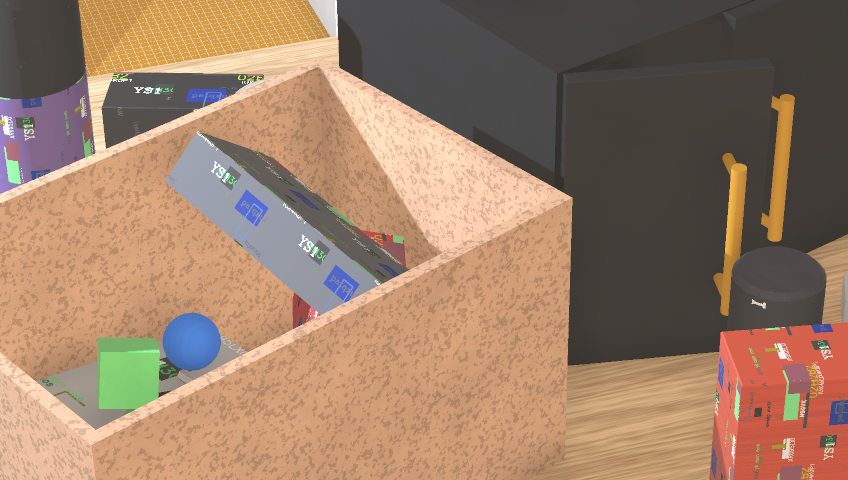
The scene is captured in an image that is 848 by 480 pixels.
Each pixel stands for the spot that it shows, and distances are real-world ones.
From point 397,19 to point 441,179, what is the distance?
0.642ft

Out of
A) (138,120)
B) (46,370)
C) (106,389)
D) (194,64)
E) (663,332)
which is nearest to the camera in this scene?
(106,389)

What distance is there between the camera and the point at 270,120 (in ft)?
5.160

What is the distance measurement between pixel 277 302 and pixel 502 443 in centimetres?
25.1

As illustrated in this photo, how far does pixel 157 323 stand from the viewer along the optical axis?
1581mm

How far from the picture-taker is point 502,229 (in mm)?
1401

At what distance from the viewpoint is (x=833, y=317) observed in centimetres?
169.2

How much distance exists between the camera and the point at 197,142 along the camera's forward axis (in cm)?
147.2

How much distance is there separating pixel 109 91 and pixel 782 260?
62.4cm

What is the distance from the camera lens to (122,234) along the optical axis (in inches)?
59.87

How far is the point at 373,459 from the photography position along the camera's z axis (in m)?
1.404

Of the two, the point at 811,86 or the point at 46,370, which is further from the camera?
the point at 811,86

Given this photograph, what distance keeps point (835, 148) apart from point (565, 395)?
35.1cm

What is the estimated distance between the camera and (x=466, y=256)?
138.2 cm

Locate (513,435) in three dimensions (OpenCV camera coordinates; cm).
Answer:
(6.1, 13.4, 149.9)

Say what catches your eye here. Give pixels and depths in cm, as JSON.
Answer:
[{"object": "ball", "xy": [191, 341], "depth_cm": 149.0}]

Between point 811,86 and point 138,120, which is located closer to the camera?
point 811,86

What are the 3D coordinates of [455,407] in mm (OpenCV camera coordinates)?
(21, 111, 1440)
